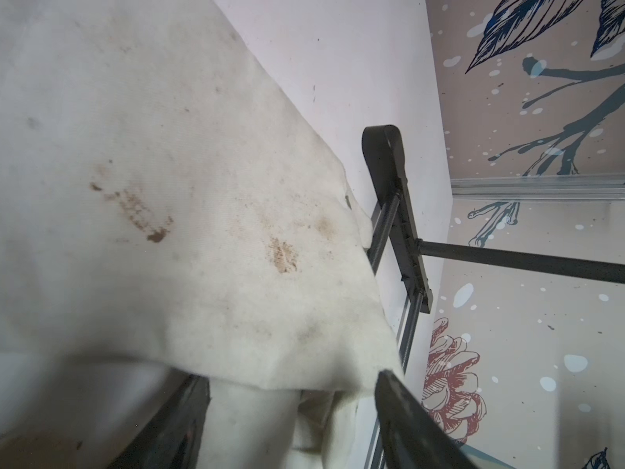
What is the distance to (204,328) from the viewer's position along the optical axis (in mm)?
100

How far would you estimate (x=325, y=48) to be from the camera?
17.7 cm

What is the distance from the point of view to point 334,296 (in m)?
0.153

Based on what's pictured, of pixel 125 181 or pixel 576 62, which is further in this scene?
pixel 576 62

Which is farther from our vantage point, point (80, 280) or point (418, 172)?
point (418, 172)

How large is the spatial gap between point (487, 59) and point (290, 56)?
507 mm

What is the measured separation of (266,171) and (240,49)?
0.052 m

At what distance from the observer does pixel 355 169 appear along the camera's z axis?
229 millimetres

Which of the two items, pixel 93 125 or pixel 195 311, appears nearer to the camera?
pixel 93 125

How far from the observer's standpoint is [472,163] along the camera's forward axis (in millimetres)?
694

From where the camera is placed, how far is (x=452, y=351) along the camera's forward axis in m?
0.627

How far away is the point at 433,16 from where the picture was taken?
45.2 centimetres

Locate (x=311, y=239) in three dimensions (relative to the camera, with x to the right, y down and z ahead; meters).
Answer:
(-0.001, 0.002, 0.150)

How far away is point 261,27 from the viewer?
12.7 cm

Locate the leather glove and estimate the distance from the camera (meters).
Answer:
(116, 202), 0.080 meters

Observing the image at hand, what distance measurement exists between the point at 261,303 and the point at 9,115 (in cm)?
9.8

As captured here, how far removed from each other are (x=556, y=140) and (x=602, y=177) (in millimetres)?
139

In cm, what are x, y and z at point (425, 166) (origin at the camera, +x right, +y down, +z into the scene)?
(18.2, -10.4, 44.6)
